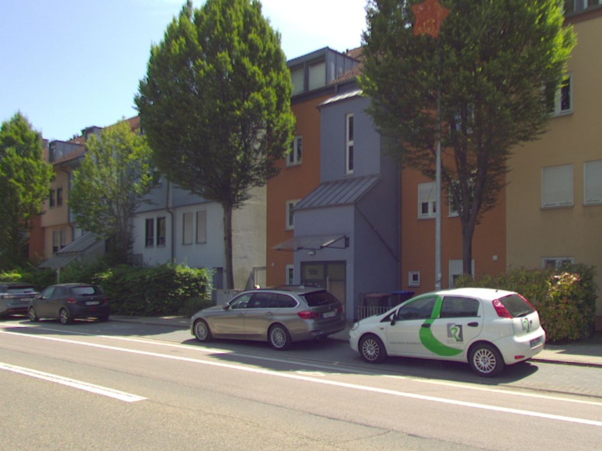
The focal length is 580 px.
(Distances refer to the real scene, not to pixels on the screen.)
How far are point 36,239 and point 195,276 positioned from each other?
20827 mm

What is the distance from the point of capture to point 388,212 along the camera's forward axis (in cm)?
2094

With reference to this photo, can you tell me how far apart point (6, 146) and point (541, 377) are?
3377cm

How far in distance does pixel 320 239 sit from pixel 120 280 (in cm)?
954

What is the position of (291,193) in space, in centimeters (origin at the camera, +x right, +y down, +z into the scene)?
(-38, -134, 2528)

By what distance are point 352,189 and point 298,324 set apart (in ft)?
27.3

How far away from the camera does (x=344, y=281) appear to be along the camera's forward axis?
19.7 meters

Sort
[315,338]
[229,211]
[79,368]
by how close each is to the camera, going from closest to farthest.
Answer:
[79,368] < [315,338] < [229,211]

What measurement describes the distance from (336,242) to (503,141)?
6.91 metres

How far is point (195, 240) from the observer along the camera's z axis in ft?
94.3

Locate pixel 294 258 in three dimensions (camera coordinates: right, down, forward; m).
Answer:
(-0.26, 1.38, 24.91)

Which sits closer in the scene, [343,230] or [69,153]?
[343,230]

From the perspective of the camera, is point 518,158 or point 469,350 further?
point 518,158

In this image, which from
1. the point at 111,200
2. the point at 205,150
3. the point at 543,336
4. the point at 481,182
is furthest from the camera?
the point at 111,200

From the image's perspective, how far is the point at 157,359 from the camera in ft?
39.6

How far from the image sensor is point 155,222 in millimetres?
31292

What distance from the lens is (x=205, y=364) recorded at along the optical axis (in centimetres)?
1155

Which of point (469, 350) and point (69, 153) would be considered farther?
point (69, 153)

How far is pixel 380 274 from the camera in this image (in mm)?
20356

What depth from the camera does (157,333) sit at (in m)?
19.2

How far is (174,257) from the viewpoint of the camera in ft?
98.2

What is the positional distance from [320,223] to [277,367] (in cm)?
936

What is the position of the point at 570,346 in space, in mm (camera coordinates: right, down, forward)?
(6288, 2730, 13173)
